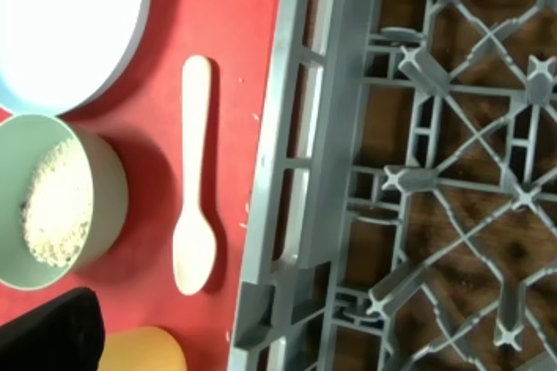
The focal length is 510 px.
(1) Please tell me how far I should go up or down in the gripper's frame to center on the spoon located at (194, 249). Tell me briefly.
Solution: It's 0.143 m down in the gripper's frame.
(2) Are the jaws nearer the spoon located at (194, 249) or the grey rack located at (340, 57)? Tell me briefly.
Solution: The grey rack, it's closer.
